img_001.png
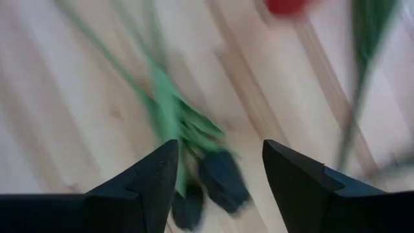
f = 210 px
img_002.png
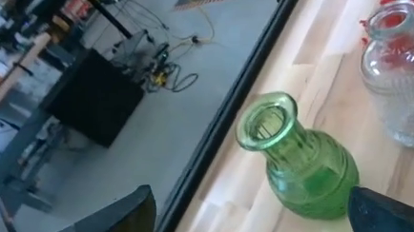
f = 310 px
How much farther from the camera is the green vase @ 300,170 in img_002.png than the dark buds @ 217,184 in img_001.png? 2.0 inches
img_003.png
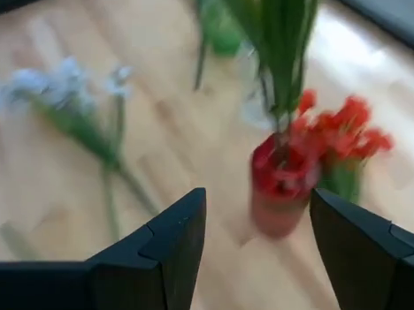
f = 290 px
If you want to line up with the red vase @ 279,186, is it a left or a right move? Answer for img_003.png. Right
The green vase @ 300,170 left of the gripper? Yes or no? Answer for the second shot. No
